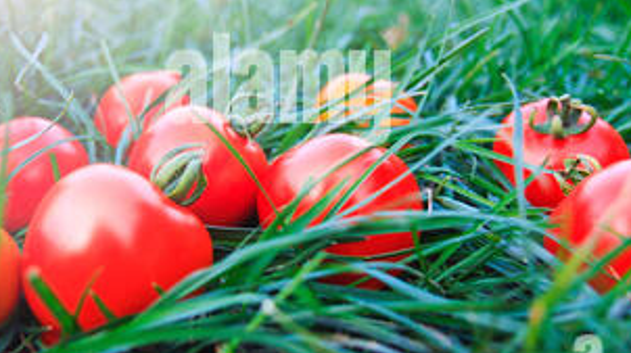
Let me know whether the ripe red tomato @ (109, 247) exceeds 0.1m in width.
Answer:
no
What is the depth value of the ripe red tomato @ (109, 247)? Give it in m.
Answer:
0.334m
